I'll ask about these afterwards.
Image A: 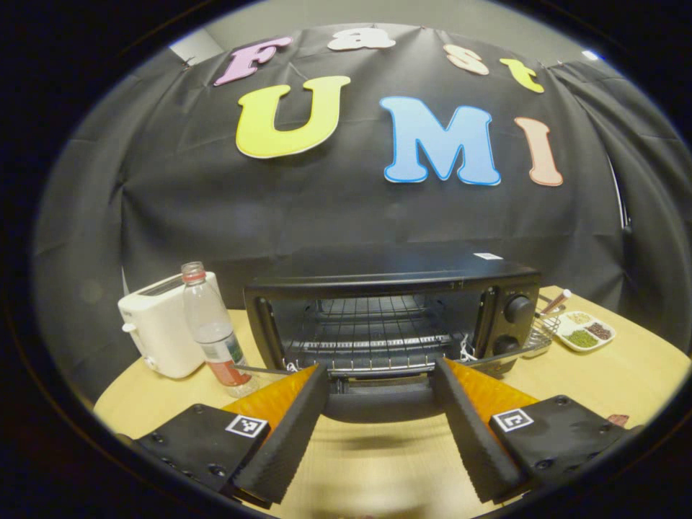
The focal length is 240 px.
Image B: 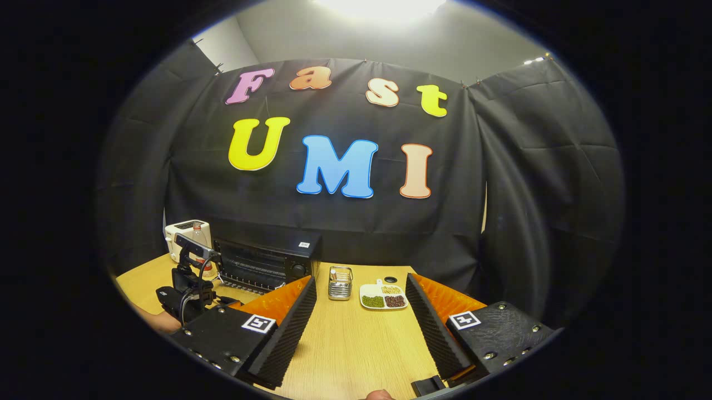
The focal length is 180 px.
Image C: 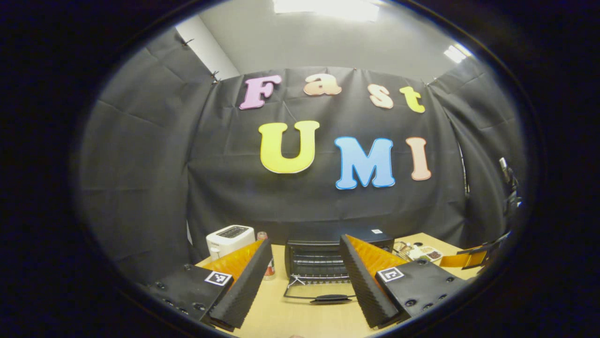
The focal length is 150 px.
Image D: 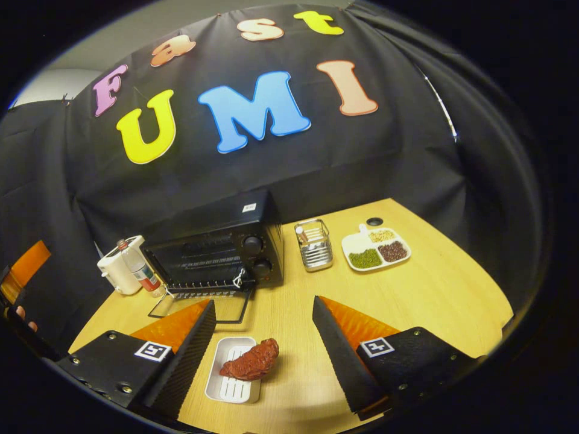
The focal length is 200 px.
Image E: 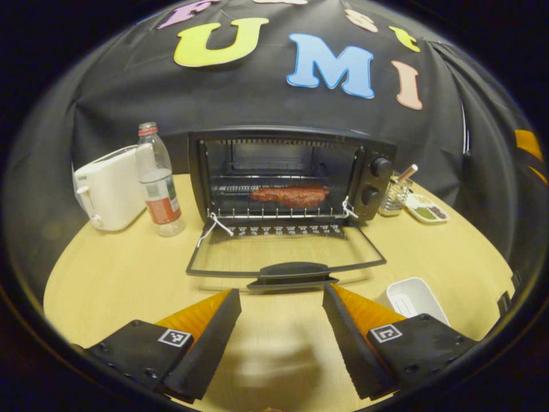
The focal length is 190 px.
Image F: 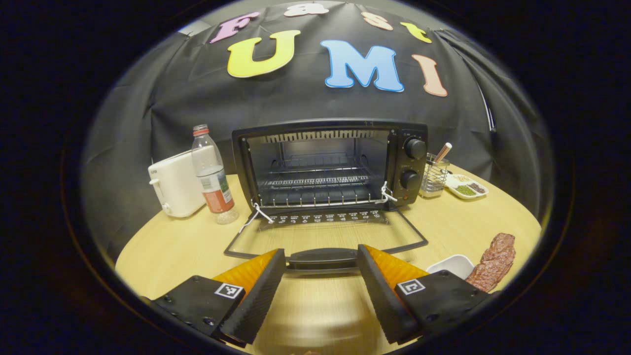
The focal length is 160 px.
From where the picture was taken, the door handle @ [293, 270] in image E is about 8.5 in away.
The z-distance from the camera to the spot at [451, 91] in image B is 35.6 in.
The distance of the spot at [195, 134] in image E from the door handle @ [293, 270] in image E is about 9.8 in.
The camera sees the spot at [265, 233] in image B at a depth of 22.0 in.
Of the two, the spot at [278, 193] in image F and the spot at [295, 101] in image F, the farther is the spot at [295, 101] in image F.
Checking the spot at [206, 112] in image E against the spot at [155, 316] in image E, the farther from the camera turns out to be the spot at [206, 112] in image E.
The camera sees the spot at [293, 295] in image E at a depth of 8.4 in.
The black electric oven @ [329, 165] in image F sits 18.3 in from the camera.
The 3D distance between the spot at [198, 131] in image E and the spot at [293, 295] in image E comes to 11.3 in.
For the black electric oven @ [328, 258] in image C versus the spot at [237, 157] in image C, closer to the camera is the black electric oven @ [328, 258] in image C.
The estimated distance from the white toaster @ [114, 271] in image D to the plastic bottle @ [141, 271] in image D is 5.9 in.
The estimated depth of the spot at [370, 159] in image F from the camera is 13.2 in.
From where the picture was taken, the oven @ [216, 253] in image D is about 21.0 in away.
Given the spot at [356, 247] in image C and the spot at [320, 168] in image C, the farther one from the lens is the spot at [320, 168] in image C.
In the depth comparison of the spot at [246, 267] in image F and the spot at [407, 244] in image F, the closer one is the spot at [246, 267] in image F.
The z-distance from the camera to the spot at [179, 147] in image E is 21.1 in.
